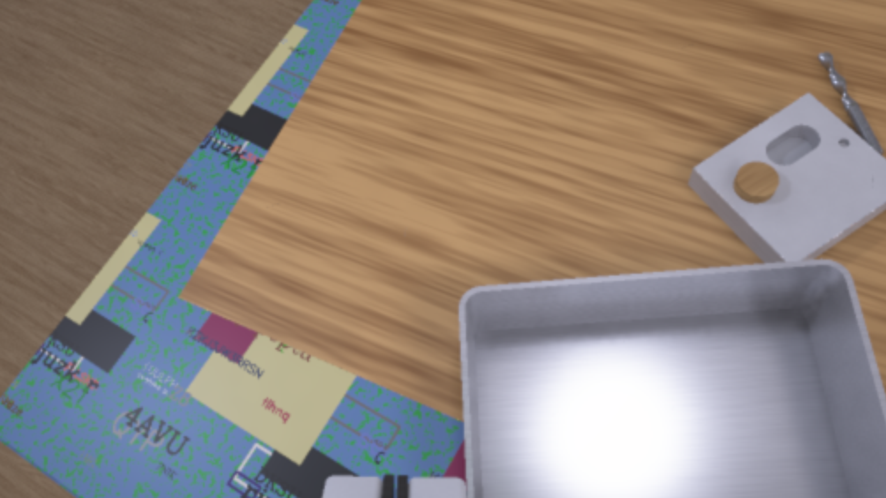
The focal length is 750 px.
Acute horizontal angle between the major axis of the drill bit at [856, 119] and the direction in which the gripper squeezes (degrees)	79
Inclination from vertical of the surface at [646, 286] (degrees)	1
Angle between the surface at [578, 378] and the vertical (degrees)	90
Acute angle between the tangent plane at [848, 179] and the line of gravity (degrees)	90
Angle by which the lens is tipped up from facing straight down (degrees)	27
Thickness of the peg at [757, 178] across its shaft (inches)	1
